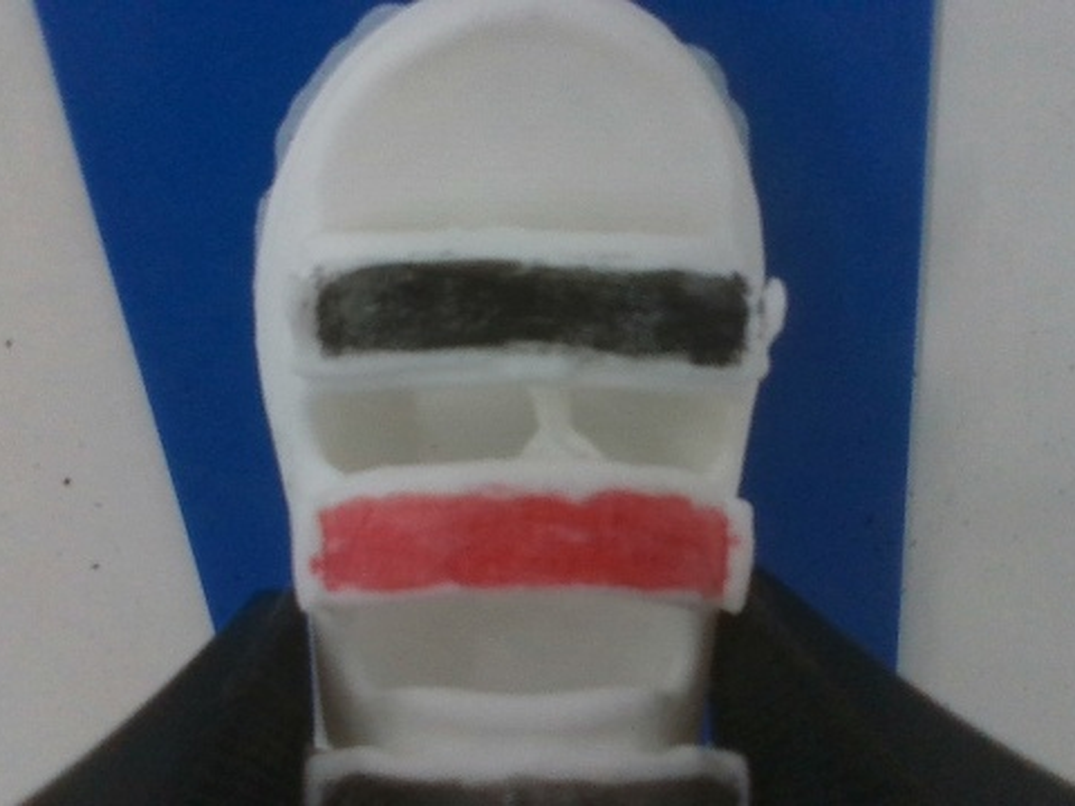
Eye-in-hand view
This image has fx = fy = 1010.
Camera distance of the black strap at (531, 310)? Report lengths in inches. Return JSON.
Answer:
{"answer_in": 3.6}
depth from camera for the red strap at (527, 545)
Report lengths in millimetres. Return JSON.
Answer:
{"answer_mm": 89}
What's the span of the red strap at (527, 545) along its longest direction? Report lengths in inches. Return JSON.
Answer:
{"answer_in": 1.5}
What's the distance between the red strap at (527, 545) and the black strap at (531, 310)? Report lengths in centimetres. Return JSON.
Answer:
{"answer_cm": 2.1}
